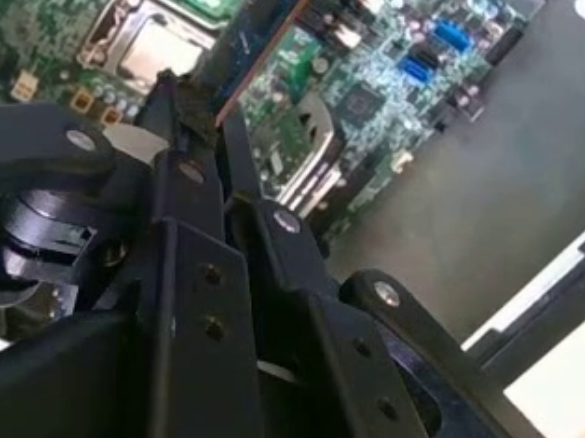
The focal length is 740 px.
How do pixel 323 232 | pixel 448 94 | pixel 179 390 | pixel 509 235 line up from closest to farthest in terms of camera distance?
pixel 179 390 → pixel 509 235 → pixel 448 94 → pixel 323 232

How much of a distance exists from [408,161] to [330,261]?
0.079 metres

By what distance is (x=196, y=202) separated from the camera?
112mm

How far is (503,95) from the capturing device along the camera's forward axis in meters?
0.401

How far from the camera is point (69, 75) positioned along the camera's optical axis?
0.378m

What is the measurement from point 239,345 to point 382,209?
1.208 feet

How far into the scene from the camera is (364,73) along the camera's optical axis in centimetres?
40.7

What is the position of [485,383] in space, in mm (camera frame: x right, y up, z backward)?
(27, -23, -112)

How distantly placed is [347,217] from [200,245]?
365 millimetres

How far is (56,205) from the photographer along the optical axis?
100 mm

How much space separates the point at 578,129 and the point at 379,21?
0.111 m

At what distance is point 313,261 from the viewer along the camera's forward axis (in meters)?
0.121

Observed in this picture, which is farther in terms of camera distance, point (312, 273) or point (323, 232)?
point (323, 232)

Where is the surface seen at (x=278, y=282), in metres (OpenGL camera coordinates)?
(-0.002, -0.009, -0.108)

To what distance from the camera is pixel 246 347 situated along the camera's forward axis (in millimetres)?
83

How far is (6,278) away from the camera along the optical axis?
100 millimetres

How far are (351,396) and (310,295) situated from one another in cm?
1.9

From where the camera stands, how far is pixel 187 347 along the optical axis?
77 millimetres

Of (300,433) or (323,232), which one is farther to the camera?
(323,232)

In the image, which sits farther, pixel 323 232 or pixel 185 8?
pixel 323 232

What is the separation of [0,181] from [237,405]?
0.137ft

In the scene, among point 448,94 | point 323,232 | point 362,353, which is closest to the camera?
point 362,353

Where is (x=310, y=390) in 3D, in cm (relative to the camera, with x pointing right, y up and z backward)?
(0.2, -2.0, -9.1)
